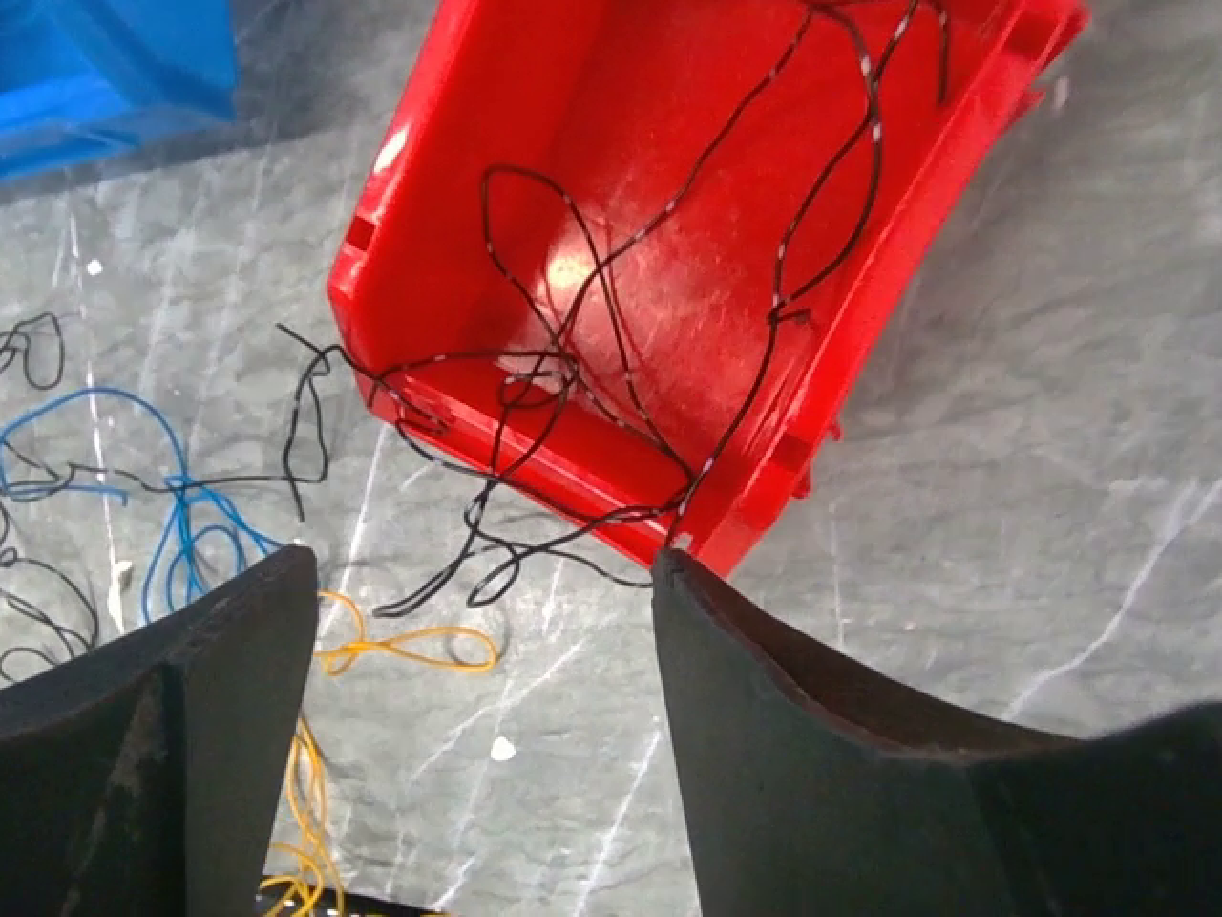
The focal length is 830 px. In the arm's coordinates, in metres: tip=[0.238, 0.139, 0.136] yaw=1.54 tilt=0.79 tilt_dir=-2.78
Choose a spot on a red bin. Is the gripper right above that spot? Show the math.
Red bin: pixel (545, 96)
Where the gripper would land: (597, 482)
Error right in the picture ≈ -0.023 m
Error up in the picture ≈ 0.106 m
Picture right, in the arm's axes = (cos(yaw), sin(yaw)) = (cos(1.54), sin(1.54)) = (0.031, 1.000)
Picture up, in the arm's axes = (-sin(yaw), cos(yaw)) = (-1.000, 0.031)
Move = error right × picture right + error up × picture up = -0.023 × (0.031, 1.000) + 0.106 × (-1.000, 0.031) = (-0.107, -0.020) m
New position = tip + move = (0.238, 0.139) + (-0.107, -0.020) = (0.131, 0.119) m
Length of the move = √((-0.107)² + (-0.020)²) = 0.109 m
Lined up (within 0.02 m)? 0.109 ≥ 0.02, so no
